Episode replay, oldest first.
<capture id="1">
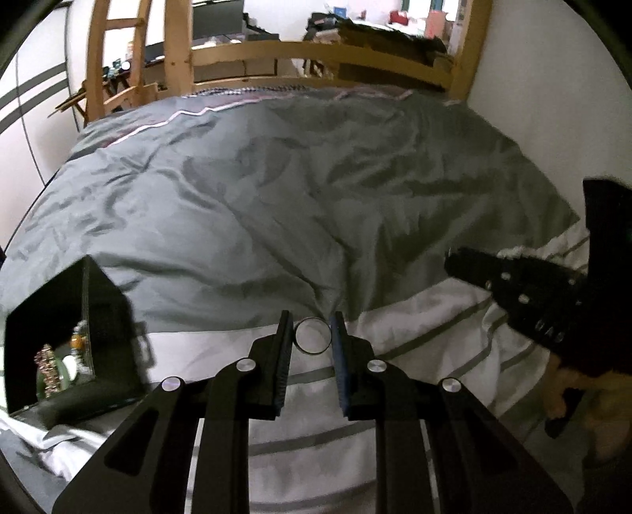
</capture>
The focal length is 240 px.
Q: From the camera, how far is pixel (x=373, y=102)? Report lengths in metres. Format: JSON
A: {"result_m": 0.471}
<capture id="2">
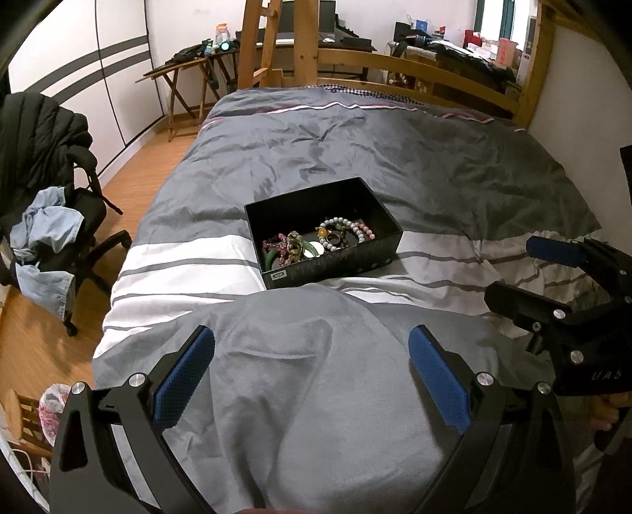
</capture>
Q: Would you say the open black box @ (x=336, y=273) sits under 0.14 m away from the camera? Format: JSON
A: {"result": false}
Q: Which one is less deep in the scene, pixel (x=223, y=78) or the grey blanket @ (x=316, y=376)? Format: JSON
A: {"result": "grey blanket @ (x=316, y=376)"}
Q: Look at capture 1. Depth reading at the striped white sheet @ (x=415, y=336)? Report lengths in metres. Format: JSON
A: {"result_m": 0.215}
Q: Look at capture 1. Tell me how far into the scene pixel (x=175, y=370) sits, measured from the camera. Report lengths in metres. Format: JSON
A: {"result_m": 0.159}
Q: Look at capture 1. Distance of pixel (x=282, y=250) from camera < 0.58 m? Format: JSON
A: {"result": true}
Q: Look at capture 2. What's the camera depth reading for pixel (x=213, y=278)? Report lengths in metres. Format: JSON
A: {"result_m": 0.300}
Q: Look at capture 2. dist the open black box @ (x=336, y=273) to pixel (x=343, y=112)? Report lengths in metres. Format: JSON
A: {"result_m": 0.529}
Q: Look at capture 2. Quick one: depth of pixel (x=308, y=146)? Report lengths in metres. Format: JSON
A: {"result_m": 0.493}
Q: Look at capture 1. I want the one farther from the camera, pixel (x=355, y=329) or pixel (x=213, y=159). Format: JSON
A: {"result": "pixel (x=213, y=159)"}
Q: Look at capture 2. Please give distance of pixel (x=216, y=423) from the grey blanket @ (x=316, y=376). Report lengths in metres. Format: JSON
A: {"result_m": 0.093}
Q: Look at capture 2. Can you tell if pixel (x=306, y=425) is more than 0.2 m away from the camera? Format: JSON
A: {"result": false}
